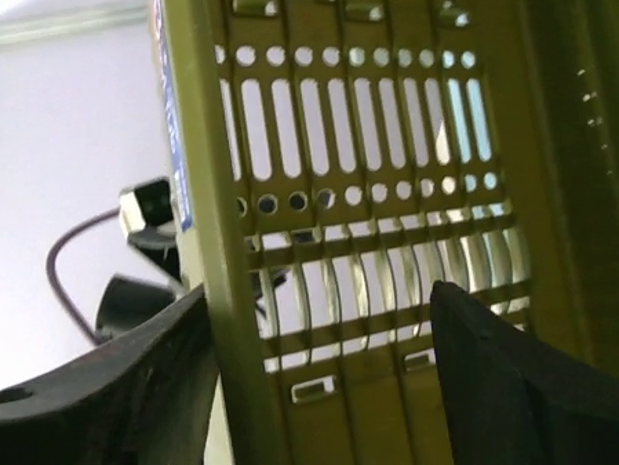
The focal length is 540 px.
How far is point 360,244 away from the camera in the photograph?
230 mm

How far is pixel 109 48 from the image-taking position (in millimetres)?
1003

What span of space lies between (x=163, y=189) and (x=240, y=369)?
41.1cm

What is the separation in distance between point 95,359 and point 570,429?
7.2cm

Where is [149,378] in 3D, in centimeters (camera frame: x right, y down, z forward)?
(-2.5, 2.3, 8.9)

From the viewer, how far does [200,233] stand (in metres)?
0.121

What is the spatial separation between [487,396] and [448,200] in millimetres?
169

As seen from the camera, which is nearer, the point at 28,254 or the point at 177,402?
the point at 177,402

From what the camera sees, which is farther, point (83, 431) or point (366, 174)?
point (366, 174)

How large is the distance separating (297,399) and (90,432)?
0.145 meters

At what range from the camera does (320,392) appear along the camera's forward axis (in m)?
0.209

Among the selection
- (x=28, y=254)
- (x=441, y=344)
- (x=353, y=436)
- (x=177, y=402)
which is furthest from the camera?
(x=28, y=254)

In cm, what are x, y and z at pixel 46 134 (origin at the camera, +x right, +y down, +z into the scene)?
(-46.5, -17.4, 98.1)

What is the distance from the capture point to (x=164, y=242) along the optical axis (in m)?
0.430

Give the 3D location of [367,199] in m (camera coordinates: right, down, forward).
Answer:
(0.026, -0.015, 0.236)

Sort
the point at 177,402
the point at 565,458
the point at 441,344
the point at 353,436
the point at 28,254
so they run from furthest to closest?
1. the point at 28,254
2. the point at 353,436
3. the point at 441,344
4. the point at 177,402
5. the point at 565,458

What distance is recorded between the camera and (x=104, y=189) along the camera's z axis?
0.974 meters

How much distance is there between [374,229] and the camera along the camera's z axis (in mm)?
235

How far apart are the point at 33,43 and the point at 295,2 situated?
94.3 centimetres

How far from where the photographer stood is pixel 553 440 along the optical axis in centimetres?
6.5

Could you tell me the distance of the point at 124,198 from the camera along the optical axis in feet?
1.612

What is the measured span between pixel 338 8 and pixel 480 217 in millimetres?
118

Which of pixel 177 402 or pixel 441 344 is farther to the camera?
pixel 441 344
